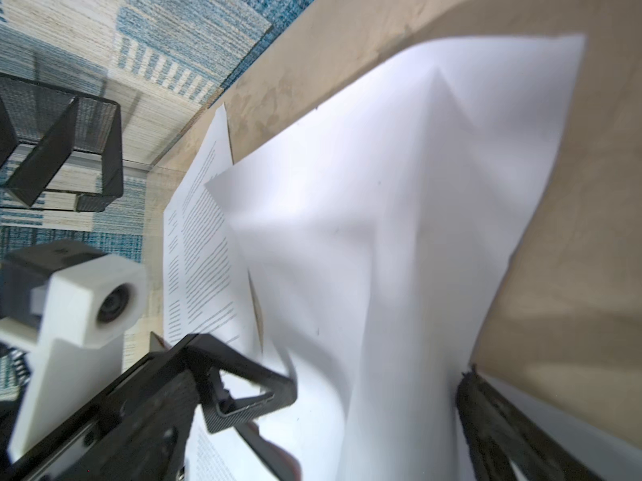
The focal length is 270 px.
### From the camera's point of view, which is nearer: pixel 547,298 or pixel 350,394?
pixel 547,298

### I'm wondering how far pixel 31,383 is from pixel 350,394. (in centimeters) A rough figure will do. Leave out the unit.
15

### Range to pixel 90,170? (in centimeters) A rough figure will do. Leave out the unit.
68

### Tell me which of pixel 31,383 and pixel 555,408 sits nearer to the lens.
pixel 555,408

